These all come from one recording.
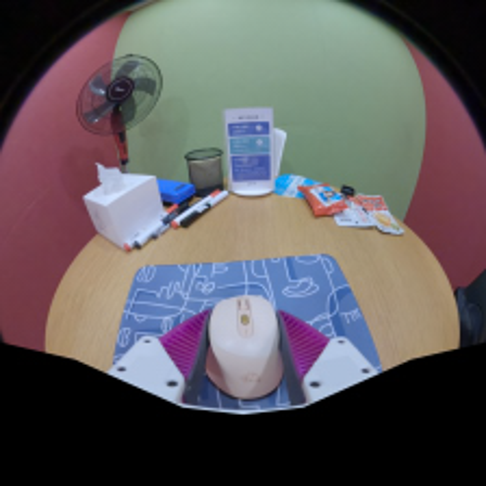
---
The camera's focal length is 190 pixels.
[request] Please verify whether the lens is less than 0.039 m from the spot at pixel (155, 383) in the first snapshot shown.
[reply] no
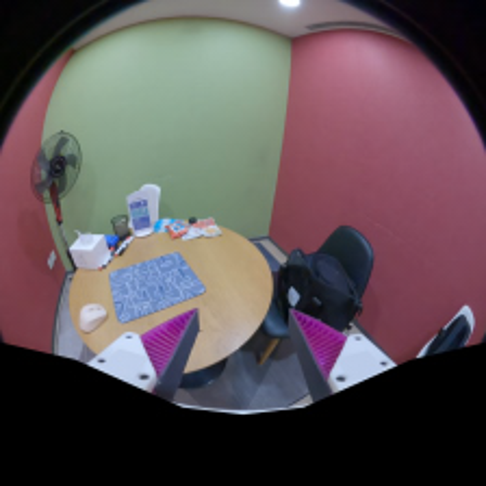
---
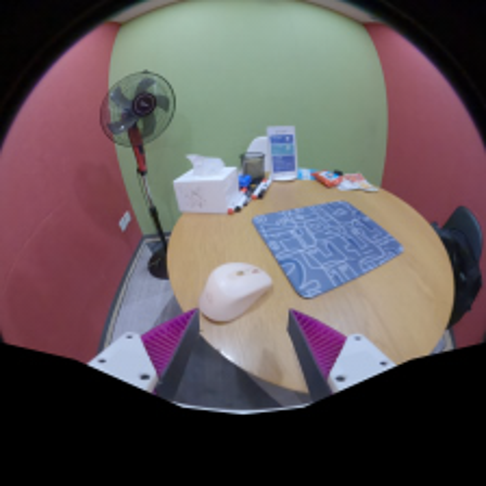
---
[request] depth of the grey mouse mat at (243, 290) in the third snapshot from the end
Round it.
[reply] around 0.23 m
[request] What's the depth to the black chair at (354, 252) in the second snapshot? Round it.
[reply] around 0.85 m
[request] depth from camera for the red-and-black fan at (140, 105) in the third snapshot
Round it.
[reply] around 0.61 m
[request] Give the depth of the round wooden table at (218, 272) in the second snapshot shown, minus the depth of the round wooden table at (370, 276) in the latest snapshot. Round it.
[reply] 0.38 m
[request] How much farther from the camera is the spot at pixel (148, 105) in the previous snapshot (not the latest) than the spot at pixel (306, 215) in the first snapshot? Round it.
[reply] 0.67 m
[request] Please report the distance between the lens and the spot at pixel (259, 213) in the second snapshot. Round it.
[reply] around 2.11 m
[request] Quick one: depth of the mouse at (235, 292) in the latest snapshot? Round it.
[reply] around 0.24 m
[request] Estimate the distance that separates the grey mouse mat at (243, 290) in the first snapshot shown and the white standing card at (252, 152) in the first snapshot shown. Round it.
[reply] around 0.29 m
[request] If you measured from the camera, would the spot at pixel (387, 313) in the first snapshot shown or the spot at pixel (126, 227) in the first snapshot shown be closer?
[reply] the spot at pixel (387, 313) in the first snapshot shown
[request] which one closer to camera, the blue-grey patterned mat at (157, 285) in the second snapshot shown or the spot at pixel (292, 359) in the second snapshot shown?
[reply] the blue-grey patterned mat at (157, 285) in the second snapshot shown
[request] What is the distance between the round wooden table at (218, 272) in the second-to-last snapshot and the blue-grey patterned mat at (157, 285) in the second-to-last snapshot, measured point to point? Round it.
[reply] around 0.22 m
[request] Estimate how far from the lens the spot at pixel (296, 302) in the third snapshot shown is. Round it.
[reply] around 0.26 m
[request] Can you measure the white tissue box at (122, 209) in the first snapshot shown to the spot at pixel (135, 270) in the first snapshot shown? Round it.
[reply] around 0.10 m
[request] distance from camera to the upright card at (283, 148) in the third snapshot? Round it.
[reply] around 0.58 m
